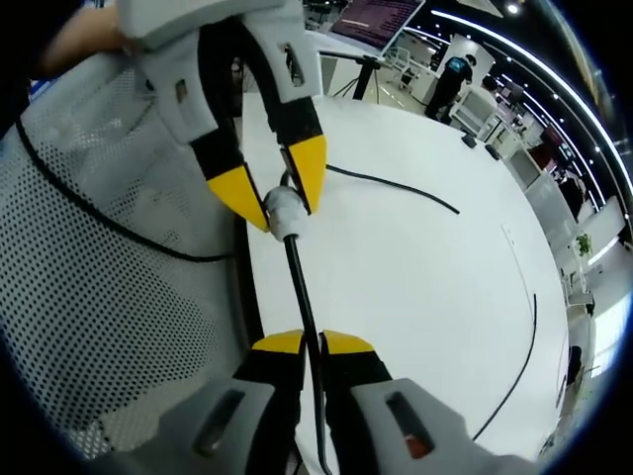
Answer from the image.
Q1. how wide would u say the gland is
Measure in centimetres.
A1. 2.1 centimeters.

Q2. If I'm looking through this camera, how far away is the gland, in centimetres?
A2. 10.9 centimeters.

